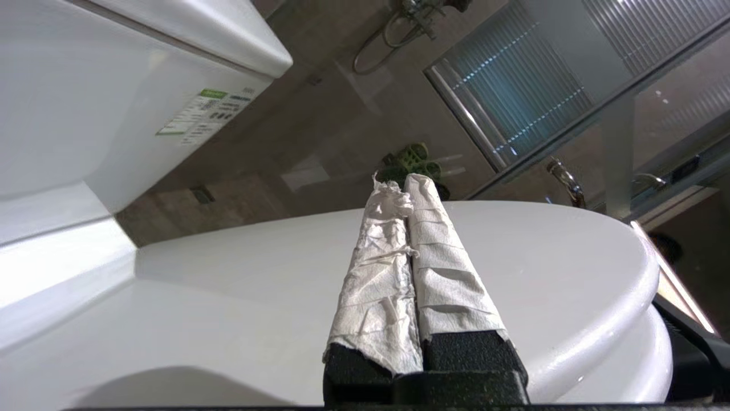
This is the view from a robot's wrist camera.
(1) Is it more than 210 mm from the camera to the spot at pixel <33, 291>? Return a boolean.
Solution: true
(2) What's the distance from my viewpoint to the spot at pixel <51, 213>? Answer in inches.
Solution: 14.3 in
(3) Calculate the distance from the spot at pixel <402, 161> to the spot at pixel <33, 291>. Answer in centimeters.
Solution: 131.1 cm
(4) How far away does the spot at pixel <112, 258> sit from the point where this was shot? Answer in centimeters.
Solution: 43.8 cm
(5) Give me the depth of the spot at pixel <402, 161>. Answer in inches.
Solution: 60.7 in
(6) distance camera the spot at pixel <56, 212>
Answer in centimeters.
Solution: 36.9 cm
